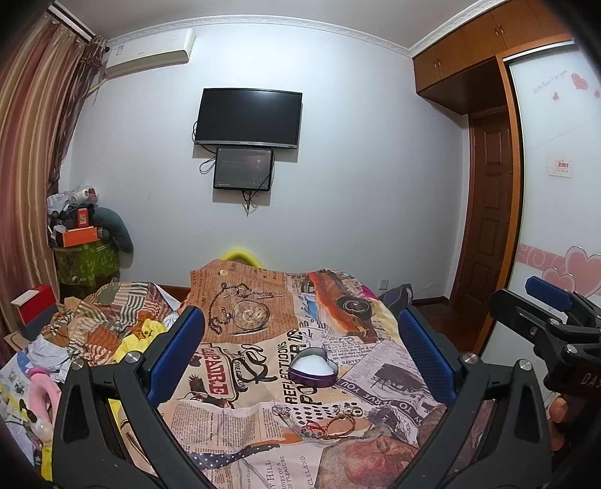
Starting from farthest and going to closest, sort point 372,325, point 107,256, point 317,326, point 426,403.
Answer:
point 107,256 → point 372,325 → point 317,326 → point 426,403

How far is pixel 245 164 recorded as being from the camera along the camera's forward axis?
1442 mm

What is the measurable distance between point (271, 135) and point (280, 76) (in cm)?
53.0

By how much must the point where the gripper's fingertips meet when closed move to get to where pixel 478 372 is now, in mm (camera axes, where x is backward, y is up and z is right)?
(77, -11, 63)

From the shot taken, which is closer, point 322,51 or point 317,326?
point 317,326

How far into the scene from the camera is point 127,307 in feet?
2.71

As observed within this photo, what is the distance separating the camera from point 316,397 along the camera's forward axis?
36.4cm

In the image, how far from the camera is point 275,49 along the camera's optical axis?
1.34 meters

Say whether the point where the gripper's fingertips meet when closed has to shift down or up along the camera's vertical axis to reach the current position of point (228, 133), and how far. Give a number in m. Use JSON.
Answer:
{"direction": "up", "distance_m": 0.766}

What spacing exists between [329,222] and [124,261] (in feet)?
5.51

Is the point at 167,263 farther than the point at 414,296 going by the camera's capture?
No

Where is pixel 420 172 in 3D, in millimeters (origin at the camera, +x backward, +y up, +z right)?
(-1749, 605, 1036)

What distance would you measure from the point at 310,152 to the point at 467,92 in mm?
1486

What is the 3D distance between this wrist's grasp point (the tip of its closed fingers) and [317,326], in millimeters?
596

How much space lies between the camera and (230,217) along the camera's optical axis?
156.9 cm

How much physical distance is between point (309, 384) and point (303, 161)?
145.9 centimetres

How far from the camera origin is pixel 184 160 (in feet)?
4.67

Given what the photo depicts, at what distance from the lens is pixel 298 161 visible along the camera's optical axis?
1569mm

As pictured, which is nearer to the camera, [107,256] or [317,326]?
[317,326]

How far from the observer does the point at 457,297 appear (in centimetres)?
187.8

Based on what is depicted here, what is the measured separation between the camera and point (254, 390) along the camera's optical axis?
0.36 metres

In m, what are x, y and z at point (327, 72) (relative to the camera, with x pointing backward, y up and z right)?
(-1.449, 1.335, 0.211)

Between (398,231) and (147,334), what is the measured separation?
1.85 m

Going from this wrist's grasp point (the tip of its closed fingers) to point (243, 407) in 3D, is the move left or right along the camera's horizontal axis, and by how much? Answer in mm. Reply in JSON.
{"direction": "left", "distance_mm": 100}

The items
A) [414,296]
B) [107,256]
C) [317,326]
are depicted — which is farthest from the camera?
[414,296]

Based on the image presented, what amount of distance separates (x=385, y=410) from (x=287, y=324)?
0.45 metres

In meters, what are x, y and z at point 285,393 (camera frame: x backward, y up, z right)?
(-0.355, -0.275, -0.028)
